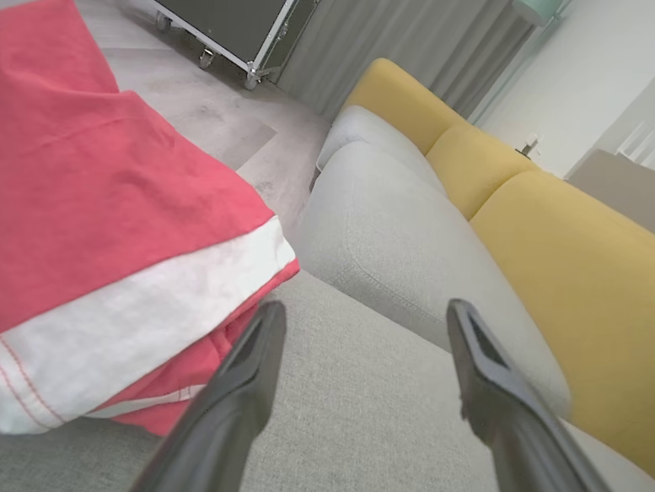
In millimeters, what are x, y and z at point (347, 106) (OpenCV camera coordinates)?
(132, -864, 2648)

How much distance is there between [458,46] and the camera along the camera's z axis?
127.58 inches

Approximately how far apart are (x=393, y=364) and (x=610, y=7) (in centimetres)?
284.8

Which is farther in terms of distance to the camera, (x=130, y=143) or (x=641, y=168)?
(x=641, y=168)

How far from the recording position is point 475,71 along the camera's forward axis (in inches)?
130.05

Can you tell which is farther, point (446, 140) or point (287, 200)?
point (446, 140)

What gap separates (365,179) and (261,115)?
4.914 ft

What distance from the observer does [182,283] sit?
188 mm

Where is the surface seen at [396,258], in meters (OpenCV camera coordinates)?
(0.118, 0.022, 0.692)

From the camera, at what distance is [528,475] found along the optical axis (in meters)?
0.06

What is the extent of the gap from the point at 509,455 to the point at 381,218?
778mm

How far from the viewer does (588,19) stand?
242.9 centimetres

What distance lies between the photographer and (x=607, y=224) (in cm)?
101.5

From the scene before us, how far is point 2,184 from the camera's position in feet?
0.52

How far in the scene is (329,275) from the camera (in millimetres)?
653

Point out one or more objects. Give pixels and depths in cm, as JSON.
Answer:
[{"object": "garment", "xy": [34, 211], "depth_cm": 15.9}]

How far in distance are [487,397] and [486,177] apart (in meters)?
1.78

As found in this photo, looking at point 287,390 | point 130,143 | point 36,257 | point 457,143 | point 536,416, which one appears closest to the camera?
point 536,416
